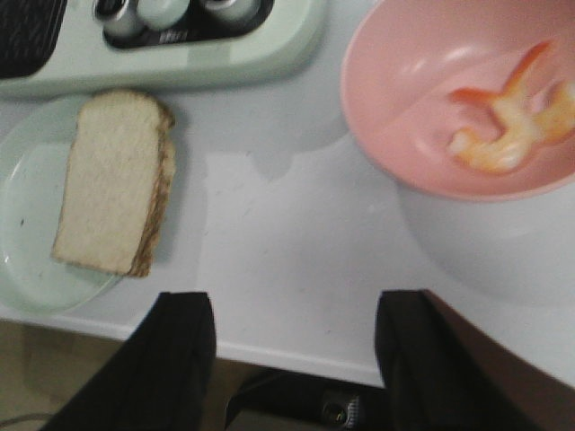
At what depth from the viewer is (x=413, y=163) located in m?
0.25

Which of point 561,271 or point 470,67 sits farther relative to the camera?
point 470,67

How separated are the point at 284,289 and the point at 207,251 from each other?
65 mm

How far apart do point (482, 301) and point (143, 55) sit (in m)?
0.26

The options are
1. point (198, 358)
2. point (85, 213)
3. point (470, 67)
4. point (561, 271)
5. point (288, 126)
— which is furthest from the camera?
point (85, 213)

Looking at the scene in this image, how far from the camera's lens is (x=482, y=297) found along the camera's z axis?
0.798 ft

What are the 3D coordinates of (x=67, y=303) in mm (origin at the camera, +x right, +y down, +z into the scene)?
(-168, 76, 346)

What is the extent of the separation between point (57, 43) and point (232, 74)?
154 mm

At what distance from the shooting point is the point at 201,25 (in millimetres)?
283

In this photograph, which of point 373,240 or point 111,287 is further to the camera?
point 111,287

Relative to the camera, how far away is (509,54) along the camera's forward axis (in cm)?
25.4

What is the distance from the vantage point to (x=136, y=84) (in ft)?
1.06

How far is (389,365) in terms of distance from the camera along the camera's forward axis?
10.0 centimetres

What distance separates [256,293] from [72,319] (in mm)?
161

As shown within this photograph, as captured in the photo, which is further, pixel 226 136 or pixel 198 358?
pixel 226 136

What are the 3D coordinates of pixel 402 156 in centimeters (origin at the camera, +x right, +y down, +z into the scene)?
(6.6, -2.7, 24.9)

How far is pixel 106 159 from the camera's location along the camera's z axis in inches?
13.10

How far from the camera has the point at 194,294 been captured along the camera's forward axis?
121 mm

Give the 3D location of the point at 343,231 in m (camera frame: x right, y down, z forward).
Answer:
(0.037, 0.017, 0.281)

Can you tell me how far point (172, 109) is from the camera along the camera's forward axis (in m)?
0.36

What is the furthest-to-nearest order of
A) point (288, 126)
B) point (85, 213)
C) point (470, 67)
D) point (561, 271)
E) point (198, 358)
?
point (85, 213)
point (288, 126)
point (470, 67)
point (561, 271)
point (198, 358)

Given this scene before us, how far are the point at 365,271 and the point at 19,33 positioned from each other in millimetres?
334

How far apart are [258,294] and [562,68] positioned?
0.22m
